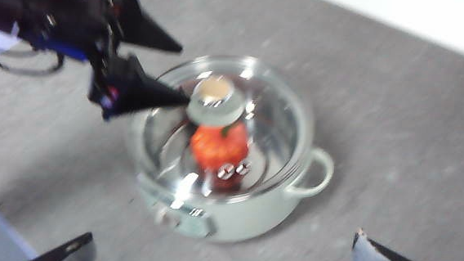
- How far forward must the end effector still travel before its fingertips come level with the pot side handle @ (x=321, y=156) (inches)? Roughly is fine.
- 12 in
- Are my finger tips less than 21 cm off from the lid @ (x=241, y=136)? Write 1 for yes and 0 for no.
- 0
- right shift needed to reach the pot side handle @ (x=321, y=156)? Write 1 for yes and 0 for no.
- 1
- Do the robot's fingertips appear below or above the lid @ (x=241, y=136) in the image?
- below
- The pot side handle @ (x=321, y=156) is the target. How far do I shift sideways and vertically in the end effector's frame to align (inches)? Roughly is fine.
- 5 in right, then 3 in down
